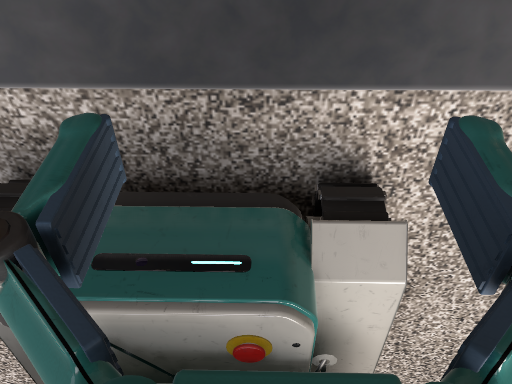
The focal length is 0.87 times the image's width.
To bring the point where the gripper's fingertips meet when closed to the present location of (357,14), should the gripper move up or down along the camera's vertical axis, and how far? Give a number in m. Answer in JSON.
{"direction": "up", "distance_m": 0.143}

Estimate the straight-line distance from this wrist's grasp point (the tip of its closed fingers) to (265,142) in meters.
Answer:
0.418

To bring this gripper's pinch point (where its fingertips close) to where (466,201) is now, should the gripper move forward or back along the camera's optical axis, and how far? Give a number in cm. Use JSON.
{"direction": "back", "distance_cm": 2.1}

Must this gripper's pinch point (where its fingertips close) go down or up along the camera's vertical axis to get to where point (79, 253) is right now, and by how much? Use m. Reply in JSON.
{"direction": "down", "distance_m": 0.029}

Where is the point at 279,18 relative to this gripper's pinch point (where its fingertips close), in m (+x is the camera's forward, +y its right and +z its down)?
(0.261, 0.014, -0.141)

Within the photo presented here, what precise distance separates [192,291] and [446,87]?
320 millimetres

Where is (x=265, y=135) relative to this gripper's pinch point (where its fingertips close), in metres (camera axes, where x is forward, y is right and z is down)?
(0.408, 0.005, -0.055)

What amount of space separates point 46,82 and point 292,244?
0.301 metres

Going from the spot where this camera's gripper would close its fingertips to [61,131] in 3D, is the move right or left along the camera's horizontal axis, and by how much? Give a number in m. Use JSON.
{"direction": "left", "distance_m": 0.059}

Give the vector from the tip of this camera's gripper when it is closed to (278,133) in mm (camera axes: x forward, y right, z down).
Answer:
(406, 21, -57)

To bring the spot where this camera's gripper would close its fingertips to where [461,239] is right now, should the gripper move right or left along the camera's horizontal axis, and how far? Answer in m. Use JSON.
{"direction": "right", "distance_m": 0.048}

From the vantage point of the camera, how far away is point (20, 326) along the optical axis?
0.086 meters

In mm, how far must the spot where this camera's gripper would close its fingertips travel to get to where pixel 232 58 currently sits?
310

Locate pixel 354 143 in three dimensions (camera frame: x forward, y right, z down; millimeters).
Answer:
(549, 121, -60)

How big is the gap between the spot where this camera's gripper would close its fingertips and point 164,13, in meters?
0.310

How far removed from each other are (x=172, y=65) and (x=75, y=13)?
9.4 cm

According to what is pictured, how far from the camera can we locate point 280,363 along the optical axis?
48.1cm

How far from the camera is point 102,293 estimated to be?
1.412ft

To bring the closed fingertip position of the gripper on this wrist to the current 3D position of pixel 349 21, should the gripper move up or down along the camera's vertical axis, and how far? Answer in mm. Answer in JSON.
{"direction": "up", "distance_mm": 138}

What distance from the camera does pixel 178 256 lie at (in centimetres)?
46.2
